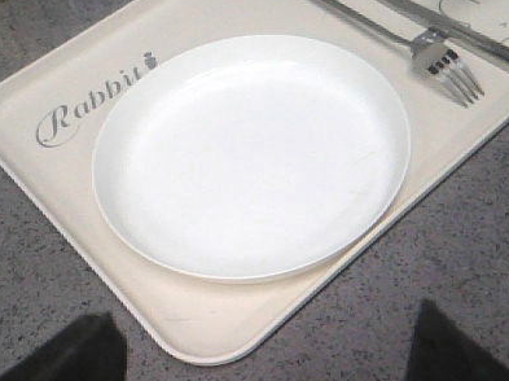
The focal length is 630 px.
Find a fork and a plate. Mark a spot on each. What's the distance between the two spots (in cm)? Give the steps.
Fork: pixel (435, 62), depth ≈ 39.1 cm
Plate: pixel (251, 157), depth ≈ 38.0 cm
Difference in the image plane ≈ 12.7 cm
Depth difference = 39.1 − 38.0 = 1.1 cm
Distance = √(difference in the image plane² + depth difference²) = √(12.7² + 1.1²) = 12.7 cm
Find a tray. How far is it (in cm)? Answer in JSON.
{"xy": [38, 121], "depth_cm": 42.5}
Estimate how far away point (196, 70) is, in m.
0.416
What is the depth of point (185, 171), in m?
0.379
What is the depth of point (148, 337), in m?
0.324
